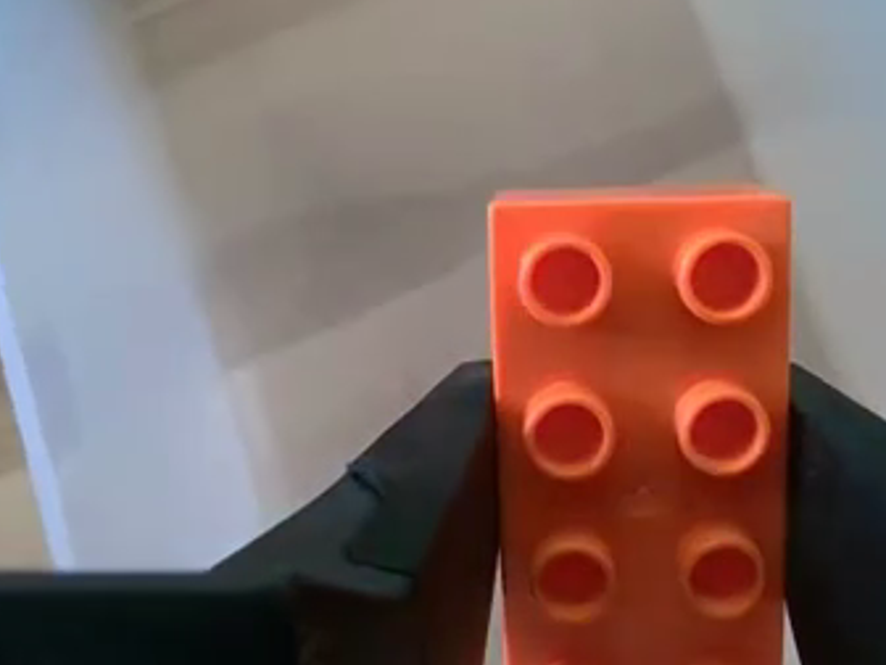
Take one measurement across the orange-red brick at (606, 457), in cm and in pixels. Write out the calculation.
Physical size ≈ 3.0 cm
Endpoints: (499, 457), (787, 457)
Apparent size = 787 - 499 = 288 px
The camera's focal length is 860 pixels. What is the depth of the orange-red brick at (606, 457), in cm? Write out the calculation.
Depth = focal length * physical size / apparent size = 860 * 3.0 / 288 = 9.0 cm
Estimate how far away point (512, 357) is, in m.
0.088
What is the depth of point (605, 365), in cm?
8.7
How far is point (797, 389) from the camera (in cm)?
9.6
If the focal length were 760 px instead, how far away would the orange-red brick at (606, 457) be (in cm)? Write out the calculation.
Depth = focal length * physical size / apparent size = 760 * 3.0 / 288 = 7.9 cm
